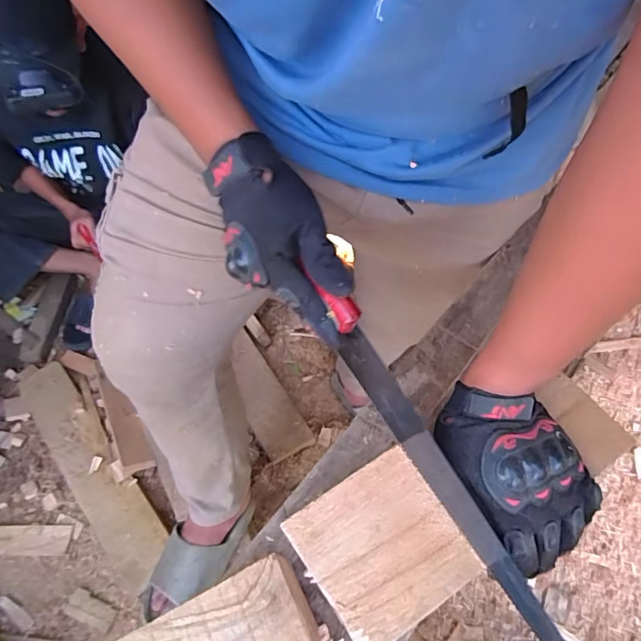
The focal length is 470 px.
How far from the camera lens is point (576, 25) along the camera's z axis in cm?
24.6

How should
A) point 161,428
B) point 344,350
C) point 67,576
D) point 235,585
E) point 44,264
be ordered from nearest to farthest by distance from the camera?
point 235,585 → point 344,350 → point 161,428 → point 67,576 → point 44,264

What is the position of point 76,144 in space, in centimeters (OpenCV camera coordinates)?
(-56.2, -40.0, 112.2)

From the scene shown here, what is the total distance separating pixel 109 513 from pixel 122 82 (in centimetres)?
94.8

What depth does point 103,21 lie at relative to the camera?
369 millimetres

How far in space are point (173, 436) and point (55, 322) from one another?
0.854m

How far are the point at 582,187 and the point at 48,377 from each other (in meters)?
1.314

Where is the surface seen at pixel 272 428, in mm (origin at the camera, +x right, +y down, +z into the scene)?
(-113, 258, 1090)

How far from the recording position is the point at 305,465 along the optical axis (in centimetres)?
108.3

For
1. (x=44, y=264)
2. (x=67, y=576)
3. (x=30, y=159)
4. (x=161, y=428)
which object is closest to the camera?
(x=161, y=428)

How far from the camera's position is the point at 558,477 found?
13.61 inches

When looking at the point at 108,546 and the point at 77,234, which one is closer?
the point at 108,546

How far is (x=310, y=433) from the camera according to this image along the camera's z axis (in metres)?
1.109

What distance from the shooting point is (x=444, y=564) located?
350mm

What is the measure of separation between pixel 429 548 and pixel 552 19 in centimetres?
35.3

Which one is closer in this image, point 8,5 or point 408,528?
point 408,528

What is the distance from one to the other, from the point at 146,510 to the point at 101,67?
973 millimetres

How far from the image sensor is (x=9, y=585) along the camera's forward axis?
1.016 meters

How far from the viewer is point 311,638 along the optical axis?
332mm

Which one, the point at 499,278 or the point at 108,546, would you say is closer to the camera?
the point at 499,278

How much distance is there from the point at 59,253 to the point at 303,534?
1199 millimetres

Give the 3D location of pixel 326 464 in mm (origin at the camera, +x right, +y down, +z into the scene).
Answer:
(6, 144, 456)

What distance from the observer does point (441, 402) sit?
481 millimetres
